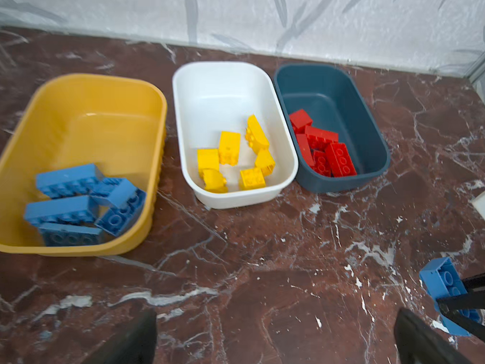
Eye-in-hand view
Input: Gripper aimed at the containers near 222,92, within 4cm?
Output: No
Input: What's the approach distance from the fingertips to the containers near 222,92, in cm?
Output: 42.9cm
